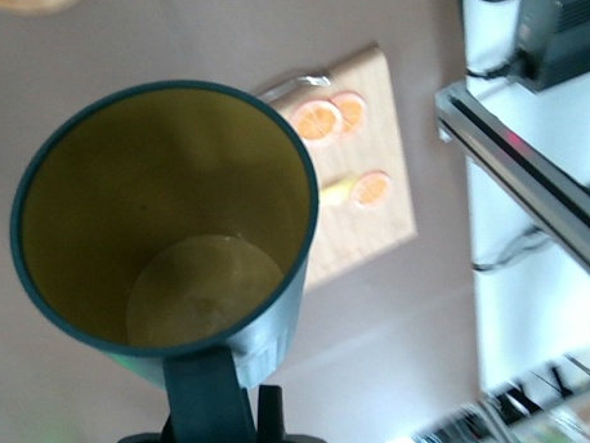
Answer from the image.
distance from camera to point x=307, y=202?
13.4 cm.
Relative to the camera, is point x=138, y=94 nearer than point x=326, y=361? Answer yes or no.
Yes
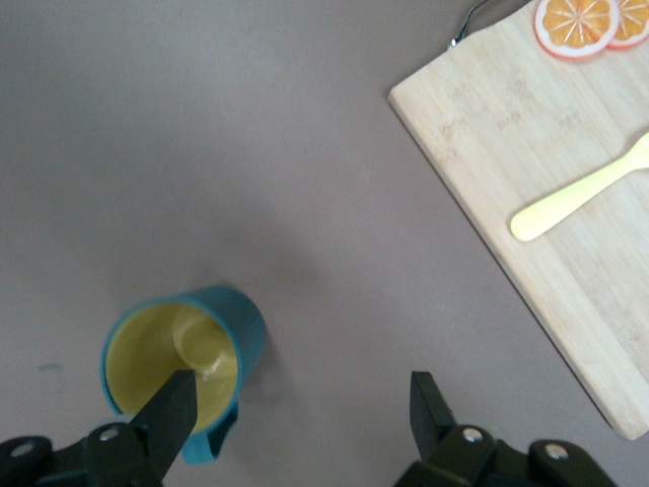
distance from camera to point x=167, y=269?
31.7 cm.
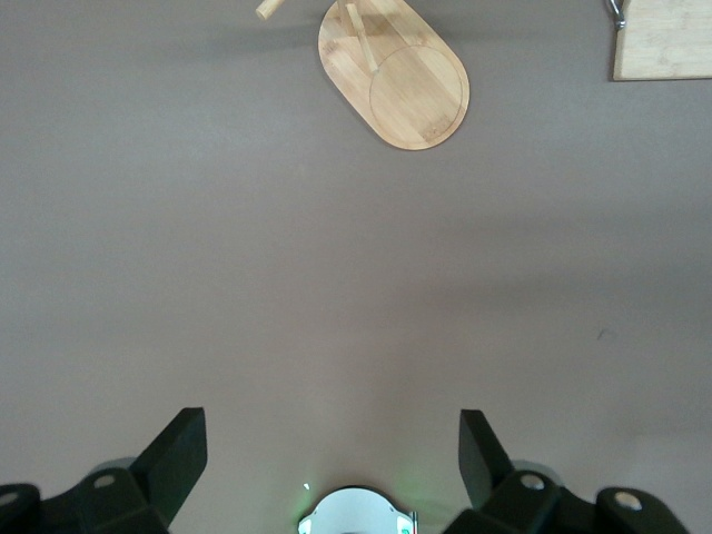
distance from camera to point x=385, y=465?
69.6 cm.
